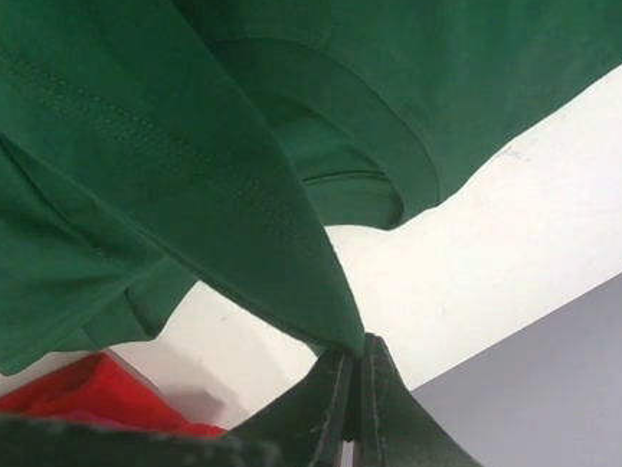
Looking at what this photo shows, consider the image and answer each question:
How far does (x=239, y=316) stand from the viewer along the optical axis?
0.324 meters

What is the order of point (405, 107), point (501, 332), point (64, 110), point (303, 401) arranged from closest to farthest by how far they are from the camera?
point (303, 401), point (64, 110), point (405, 107), point (501, 332)

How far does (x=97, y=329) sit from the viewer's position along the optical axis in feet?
0.891

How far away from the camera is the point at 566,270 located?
0.428 m

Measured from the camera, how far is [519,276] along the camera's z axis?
1.334ft

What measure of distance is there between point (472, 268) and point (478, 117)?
4.93 inches

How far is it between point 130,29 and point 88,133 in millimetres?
39

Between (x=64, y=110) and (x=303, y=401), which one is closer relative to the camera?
(x=303, y=401)

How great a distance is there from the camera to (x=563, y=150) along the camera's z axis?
346 mm

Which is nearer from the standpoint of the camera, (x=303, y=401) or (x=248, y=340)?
(x=303, y=401)

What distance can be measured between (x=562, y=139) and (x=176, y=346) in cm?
26.0

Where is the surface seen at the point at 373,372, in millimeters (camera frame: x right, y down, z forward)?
(13, 29, 116)

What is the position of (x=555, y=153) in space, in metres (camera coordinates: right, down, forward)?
(0.150, -0.049, 0.345)

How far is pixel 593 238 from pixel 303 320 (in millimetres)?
340

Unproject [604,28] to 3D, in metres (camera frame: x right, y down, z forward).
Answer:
(0.147, -0.103, 0.285)

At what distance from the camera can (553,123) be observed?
1.081ft

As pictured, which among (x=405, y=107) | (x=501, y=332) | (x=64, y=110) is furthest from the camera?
(x=501, y=332)

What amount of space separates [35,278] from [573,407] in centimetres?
39.8

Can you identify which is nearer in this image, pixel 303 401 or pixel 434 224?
pixel 303 401

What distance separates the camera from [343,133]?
0.263 metres

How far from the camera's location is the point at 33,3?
0.186 meters

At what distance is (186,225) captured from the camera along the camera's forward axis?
6.88 inches

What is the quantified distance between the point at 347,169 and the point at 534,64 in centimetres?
10.7
